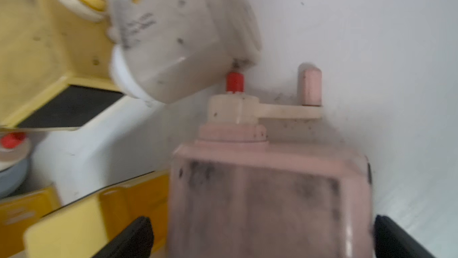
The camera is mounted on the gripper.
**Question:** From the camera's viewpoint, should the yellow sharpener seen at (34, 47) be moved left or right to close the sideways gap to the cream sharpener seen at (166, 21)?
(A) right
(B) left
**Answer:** (A)

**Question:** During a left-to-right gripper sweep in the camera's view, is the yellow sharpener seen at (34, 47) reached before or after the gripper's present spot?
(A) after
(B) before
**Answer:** (B)

